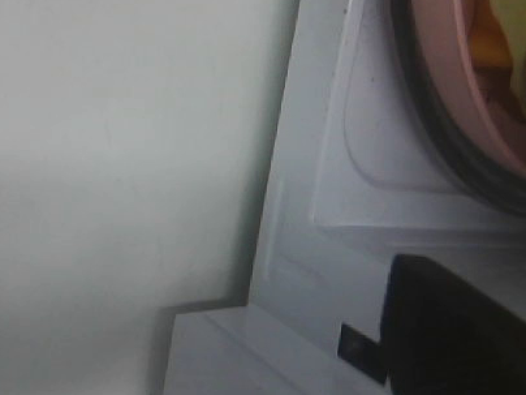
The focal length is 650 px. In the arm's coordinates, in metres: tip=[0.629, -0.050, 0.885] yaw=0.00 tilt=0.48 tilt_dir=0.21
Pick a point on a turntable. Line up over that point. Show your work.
Turntable: at (417, 97)
Where the gripper would land: (3, 135)
Error right in the picture ≈ 0.155 m
Error up in the picture ≈ 0.009 m
Picture right, in the arm's axes = (cos(yaw), sin(yaw)) = (cos(0.00), sin(0.00)) = (1.000, 0.000)
Picture up, in the arm's axes = (-sin(yaw), cos(yaw)) = (0.000, 1.000)
Move = error right × picture right + error up × picture up = 0.155 × (1.000, 0.000) + 0.009 × (0.000, 1.000) = (0.155, 0.009) m
New position = tip + move = (0.629, -0.050) + (0.155, 0.009) = (0.784, -0.041) m
Length of the move = √(0.155² + 0.009²) = 0.155 m
Lined up already (within 0.02 m)? 0.155 ≥ 0.02, so no
